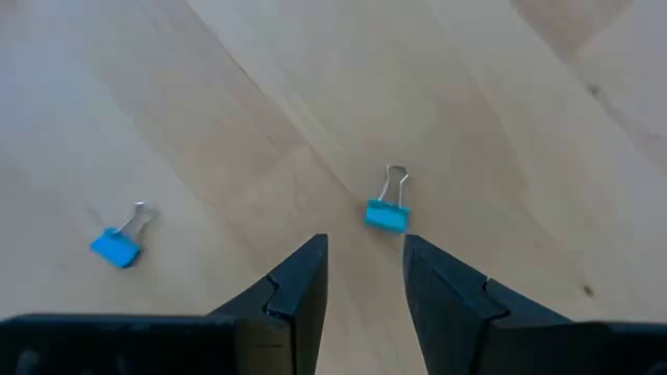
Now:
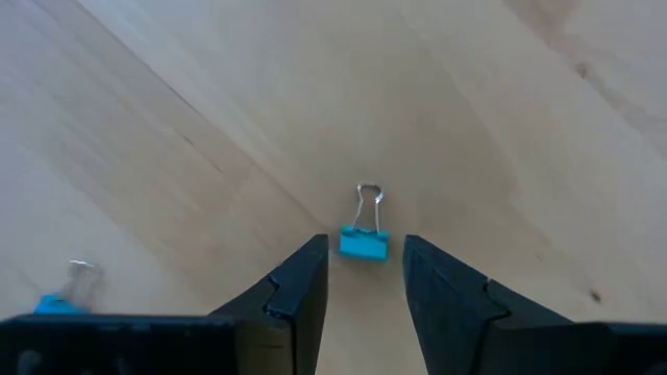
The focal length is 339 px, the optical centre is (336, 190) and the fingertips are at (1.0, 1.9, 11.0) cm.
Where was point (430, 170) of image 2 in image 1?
[451, 159]
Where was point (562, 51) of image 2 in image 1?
[577, 71]
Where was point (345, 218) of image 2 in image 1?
[374, 192]
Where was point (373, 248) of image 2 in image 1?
[395, 220]
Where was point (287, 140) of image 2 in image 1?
[331, 122]
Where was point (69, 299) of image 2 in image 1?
[125, 235]
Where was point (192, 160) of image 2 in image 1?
[250, 132]
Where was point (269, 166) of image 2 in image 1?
[315, 143]
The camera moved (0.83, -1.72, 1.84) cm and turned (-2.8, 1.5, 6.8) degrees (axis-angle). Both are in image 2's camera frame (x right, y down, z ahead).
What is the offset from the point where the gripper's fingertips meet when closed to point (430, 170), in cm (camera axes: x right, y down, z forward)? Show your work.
Match in image 1: (451, 159)
Lens distortion: small
Without the rotation = (451, 159) rotated by (2.8, -1.5, -6.8) degrees = (436, 130)
Parallax in y = 130 - 170 = -40 px
Pixels from centre = 130 - 190 = -60 px
Depth = (focal length * move down - pixels from centre * move ahead) / parallax = (339 * (-1.72) - (-60) * 1.84) / (-40) = (-583.08 - (-110.4)) / (-40) = -472.68 / (-40) = 11.8 cm
Right of the camera = (x - centre x) * depth / focal length = (430 - 336) * 11.8 / 339 = 3.3 cm
Down from the camera = (y - centre y) * depth / focal length = (170 - 190) * 11.8 / 339 = -0.7 cm
Offset = (right, down, depth) - fingertips = (3.3, -0.7, 11.8) - (1.0, 1.9, 11.0) = (2.3, -2.6, 0.8) cm
Would the fingertips close on that exact spot? no
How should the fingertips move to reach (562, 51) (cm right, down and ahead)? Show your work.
Match in image 1: (577, 71)
Lens distortion: small
Without the rotation = (577, 71) rotated by (2.8, -1.5, -6.8) degrees = (552, 27)
Parallax in y = 27 - 51 = -24 px
Pixels from centre = 27 - 190 = -163 px
Depth = (focal length * move down - pixels from centre * move ahead) / parallax = (339 * (-1.72) - (-163) * 1.84) / (-24) = (-583.08 - (-299.92)) / (-24) = -283.16 / (-24) = 11.8 cm
Right of the camera = (x - centre x) * depth / focal length = (562 - 336) * 11.8 / 339 = 7.9 cm
Down from the camera = (y - centre y) * depth / focal length = (51 - 190) * 11.8 / 339 = -4.8 cm
Offset = (right, down, depth) - fingertips = (7.9, -4.8, 11.8) - (1.0, 1.9, 11.0) = (6.9, -6.7, 0.8) cm
Would the fingertips close on that exact spot? no
